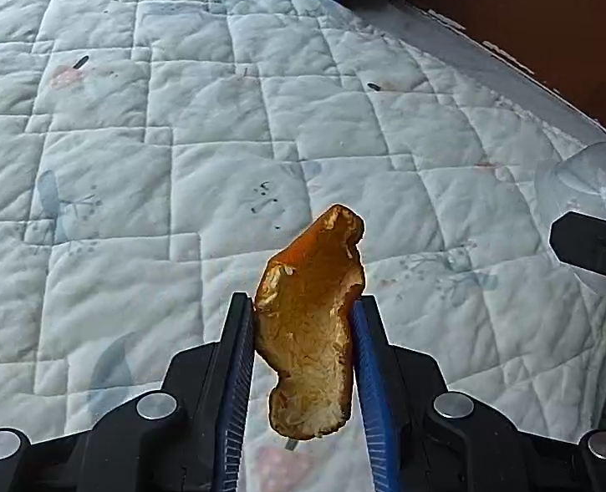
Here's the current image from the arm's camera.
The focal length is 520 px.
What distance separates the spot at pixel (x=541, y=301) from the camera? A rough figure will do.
Close to 29 cm.
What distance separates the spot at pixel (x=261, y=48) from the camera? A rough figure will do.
Close to 36 cm.
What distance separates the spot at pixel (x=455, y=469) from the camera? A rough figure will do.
Close to 7 cm.
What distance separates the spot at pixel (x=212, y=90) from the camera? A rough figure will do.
Close to 32 cm.
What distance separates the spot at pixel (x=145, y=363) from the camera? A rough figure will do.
Close to 22 cm.
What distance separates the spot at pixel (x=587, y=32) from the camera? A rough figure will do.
Close to 38 cm.
